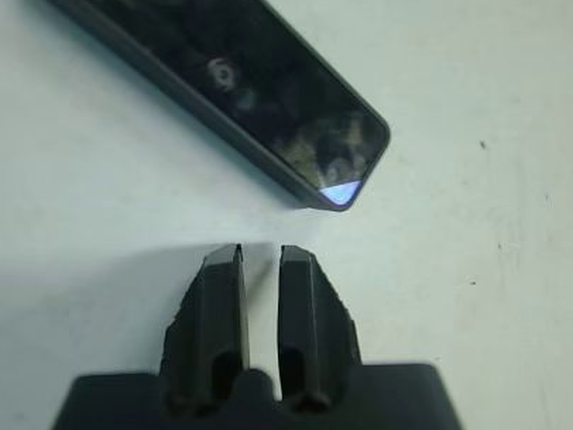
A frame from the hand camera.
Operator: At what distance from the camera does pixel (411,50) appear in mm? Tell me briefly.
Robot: Looks like 133 millimetres.
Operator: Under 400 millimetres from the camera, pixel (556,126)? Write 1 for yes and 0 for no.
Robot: 1
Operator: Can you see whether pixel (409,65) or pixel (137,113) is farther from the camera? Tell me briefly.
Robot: The more distant is pixel (409,65).
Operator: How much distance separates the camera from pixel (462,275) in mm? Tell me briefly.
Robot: Close to 146 millimetres.
